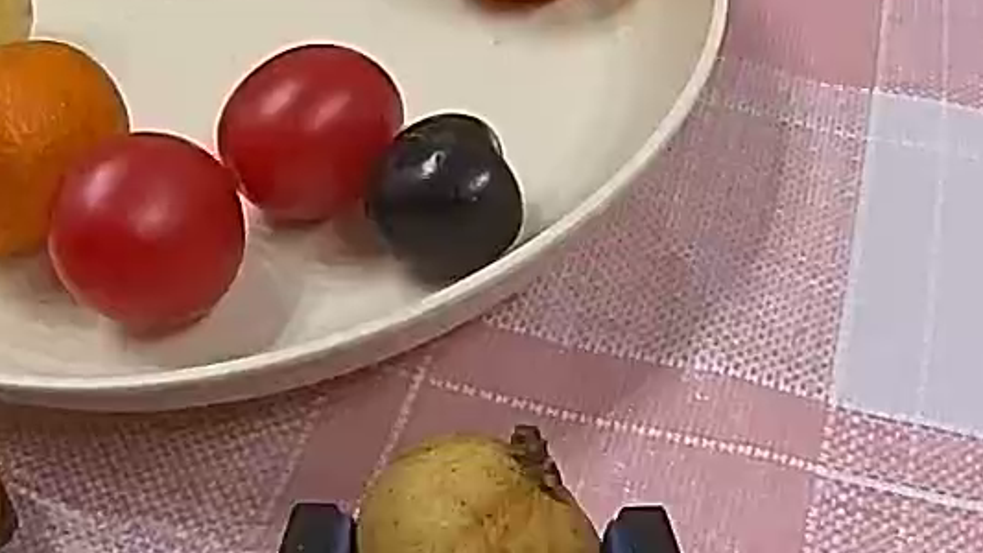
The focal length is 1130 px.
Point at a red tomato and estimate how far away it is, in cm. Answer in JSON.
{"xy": [305, 131], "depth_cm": 17.9}
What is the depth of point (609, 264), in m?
0.190
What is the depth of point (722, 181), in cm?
20.1
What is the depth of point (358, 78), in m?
0.183
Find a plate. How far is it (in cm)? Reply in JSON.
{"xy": [581, 82], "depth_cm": 21.6}
